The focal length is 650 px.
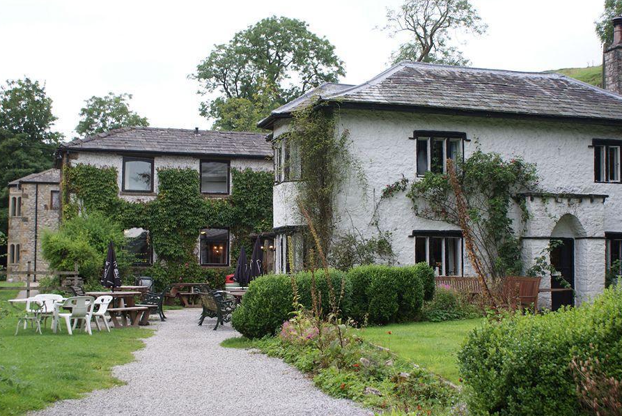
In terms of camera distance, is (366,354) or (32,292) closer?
(366,354)

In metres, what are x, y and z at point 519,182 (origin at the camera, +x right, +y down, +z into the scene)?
(6.54, -0.81, 20.26)

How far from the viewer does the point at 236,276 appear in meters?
20.5

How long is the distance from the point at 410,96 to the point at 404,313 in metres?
7.14

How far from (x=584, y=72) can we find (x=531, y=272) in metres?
56.8

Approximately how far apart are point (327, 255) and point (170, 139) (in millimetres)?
12390

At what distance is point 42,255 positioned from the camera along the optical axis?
23538mm

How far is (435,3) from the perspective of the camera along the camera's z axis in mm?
42921

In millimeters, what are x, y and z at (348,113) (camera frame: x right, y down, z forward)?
(1109, -2771, 19030)

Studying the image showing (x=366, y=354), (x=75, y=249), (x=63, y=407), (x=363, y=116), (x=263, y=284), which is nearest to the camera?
(x=63, y=407)

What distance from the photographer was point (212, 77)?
163ft

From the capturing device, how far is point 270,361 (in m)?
11.4

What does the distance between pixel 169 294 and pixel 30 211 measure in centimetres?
2571

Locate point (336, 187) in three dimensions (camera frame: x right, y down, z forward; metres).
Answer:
(0.73, -0.59, 18.87)

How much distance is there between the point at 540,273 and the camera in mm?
19311

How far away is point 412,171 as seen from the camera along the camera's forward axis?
19550mm

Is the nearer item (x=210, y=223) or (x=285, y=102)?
(x=210, y=223)

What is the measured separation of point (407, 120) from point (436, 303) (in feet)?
19.3

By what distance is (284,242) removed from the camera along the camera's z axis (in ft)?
68.5

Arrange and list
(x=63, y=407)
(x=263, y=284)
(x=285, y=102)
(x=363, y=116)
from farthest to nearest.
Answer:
(x=285, y=102)
(x=363, y=116)
(x=263, y=284)
(x=63, y=407)

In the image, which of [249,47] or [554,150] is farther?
[249,47]

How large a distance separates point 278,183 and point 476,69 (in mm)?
8438

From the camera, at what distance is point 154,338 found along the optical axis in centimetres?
1531
